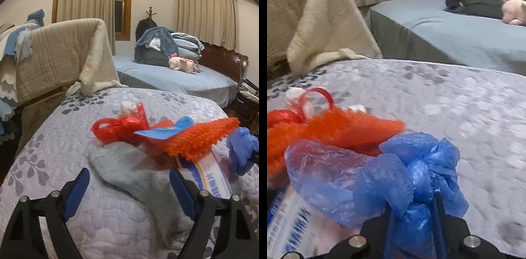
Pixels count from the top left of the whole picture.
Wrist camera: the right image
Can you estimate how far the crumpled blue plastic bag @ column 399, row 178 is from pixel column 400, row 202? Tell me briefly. ~1.1 cm
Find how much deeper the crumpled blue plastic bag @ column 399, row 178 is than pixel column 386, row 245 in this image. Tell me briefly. Close to 2.8 cm.
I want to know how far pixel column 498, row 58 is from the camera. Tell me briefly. Close to 55.8 cm.
